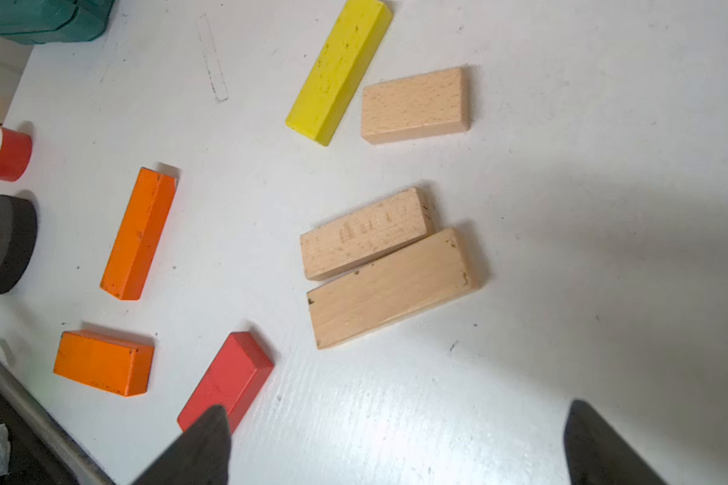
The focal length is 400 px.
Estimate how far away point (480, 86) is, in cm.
22.1
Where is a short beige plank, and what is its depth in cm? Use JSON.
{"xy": [416, 103], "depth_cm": 21.9}
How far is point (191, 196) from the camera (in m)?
0.300
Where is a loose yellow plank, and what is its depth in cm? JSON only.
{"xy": [337, 68], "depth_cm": 25.0}
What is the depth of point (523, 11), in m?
0.220
